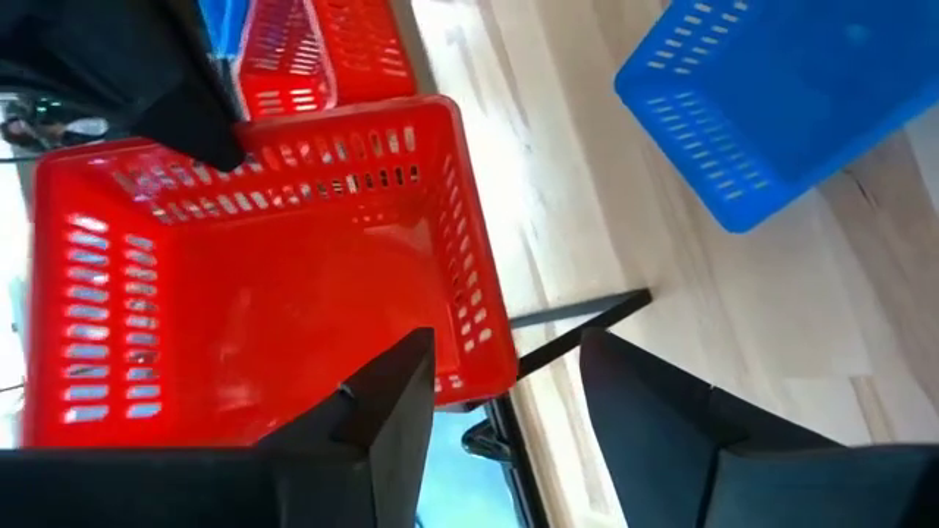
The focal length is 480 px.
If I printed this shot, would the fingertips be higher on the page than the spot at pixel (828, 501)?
yes

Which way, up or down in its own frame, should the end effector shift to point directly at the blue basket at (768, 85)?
up

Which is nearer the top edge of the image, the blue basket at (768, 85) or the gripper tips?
the blue basket at (768, 85)

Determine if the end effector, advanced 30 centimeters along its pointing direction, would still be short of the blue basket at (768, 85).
no

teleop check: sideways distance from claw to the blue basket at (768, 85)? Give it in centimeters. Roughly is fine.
15 centimeters right

